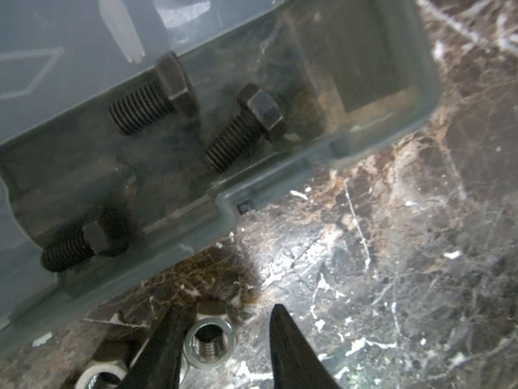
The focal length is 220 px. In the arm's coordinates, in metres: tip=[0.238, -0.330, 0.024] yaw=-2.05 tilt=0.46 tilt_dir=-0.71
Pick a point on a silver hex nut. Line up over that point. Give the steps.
Silver hex nut: pixel (210, 339)
Spot straight below the gripper: (224, 315)
Offset right in the image ≈ -0.005 m
Offset up in the image ≈ -0.015 m
Image right, in the arm's axes = (cos(yaw), sin(yaw)) = (cos(-2.05), sin(-2.05)) = (-0.461, -0.887)
Image up, in the arm's axes = (-sin(yaw), cos(yaw)) = (0.887, -0.461)
Move = offset right × image right + offset up × image up = -0.005 × (-0.461, -0.887) + (-0.015) × (0.887, -0.461) = (-0.011, 0.011) m
New position = tip + move = (0.238, -0.330) + (-0.011, 0.011) = (0.227, -0.319) m
Distance to move = √((-0.011)² + 0.011²) = 0.016 m
Lined up already (within 0.02 m)? 0.016 < 0.02, so yes
